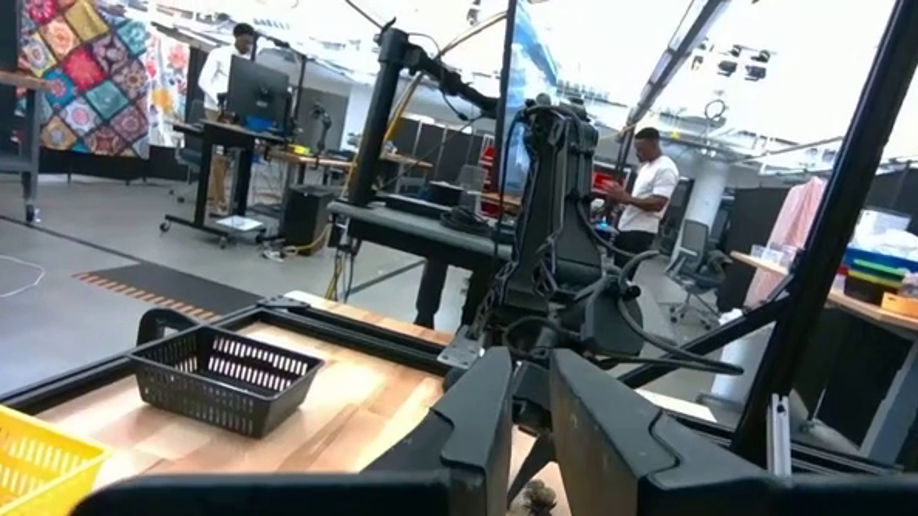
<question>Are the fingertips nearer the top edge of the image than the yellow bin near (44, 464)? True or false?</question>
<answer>True.</answer>
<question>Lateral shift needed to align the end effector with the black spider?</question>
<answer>Right: 40 mm.</answer>
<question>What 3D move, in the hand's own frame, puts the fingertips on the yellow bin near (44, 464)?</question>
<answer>Left: 316 mm, then down: 179 mm, then forward: 181 mm.</answer>
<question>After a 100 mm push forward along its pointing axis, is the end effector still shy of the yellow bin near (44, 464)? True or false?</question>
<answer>True.</answer>
